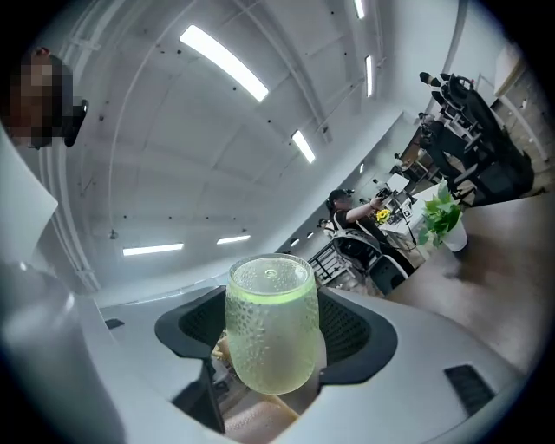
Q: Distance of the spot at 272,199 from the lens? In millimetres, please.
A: Around 4728 mm.
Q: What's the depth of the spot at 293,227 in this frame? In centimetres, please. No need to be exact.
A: Depth: 458 cm.
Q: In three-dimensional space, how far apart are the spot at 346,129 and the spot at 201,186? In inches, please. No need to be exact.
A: ~189 in
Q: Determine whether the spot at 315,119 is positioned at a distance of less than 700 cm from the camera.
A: yes
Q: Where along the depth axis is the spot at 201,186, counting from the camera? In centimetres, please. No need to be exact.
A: Close to 274 cm.
